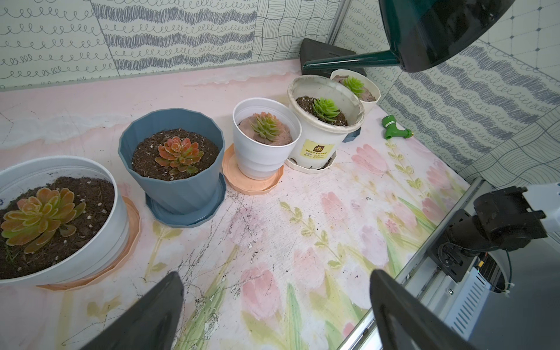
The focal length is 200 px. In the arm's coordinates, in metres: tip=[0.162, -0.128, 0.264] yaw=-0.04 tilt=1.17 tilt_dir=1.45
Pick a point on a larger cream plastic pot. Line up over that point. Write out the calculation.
Larger cream plastic pot: pixel (326, 142)
Going straight down, the gripper lands at: (243, 322)
Gap right in the picture: about 0.132 m
Gap up in the picture: about 0.273 m
Picture right, in the arm's axes = (cos(yaw), sin(yaw)) = (cos(-0.04), sin(-0.04)) = (0.999, -0.040)
Picture up, in the arm's axes = (-sin(yaw), cos(yaw)) = (0.040, 0.999)
Move = gap right * picture right + gap up * picture up = 0.132 * (0.999, -0.040) + 0.273 * (0.040, 0.999) = (0.143, 0.267) m
New position = tip + move = (0.162, -0.128) + (0.143, 0.267) = (0.305, 0.139) m
Length of the move = sqrt(0.143^2 + 0.267^2) = 0.303 m
Lined up before the move (within 0.02 m)? 0.303 >= 0.02, so no
